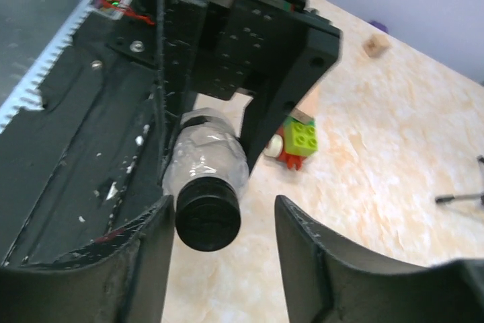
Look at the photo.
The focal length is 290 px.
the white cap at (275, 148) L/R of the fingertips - right
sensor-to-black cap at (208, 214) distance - 12.8 cm
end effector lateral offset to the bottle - left 0.9 cm
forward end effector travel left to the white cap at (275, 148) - 15.6 cm
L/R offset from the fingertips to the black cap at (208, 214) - left 0.7 cm
